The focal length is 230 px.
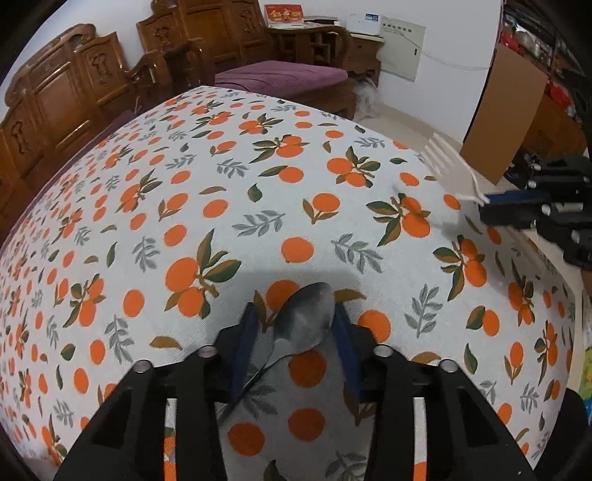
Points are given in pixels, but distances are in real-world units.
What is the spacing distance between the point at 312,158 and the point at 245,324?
6.67 inches

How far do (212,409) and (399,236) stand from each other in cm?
15.8

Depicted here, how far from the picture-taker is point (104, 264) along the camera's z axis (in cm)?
14.6

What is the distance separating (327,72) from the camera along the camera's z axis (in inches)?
27.43

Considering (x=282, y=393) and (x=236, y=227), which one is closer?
(x=282, y=393)

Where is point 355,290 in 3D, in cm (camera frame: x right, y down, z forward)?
(3.7, 2.4, 13.6)

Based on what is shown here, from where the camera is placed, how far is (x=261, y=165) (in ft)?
0.66

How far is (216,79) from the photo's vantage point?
704 mm

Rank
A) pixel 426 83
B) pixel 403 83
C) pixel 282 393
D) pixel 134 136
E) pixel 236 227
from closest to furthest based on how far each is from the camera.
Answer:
pixel 282 393 < pixel 236 227 < pixel 134 136 < pixel 426 83 < pixel 403 83

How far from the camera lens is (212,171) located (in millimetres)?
200

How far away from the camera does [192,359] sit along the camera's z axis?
71 millimetres

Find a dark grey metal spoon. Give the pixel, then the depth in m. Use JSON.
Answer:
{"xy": [307, 322], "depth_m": 0.112}

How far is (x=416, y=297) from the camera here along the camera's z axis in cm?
13.2

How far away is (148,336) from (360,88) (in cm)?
161.3

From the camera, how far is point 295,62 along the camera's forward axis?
0.90 metres

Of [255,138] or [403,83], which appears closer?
[255,138]

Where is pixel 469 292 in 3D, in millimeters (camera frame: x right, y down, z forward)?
(129, 30, 132)

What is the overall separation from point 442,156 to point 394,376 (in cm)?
12.5
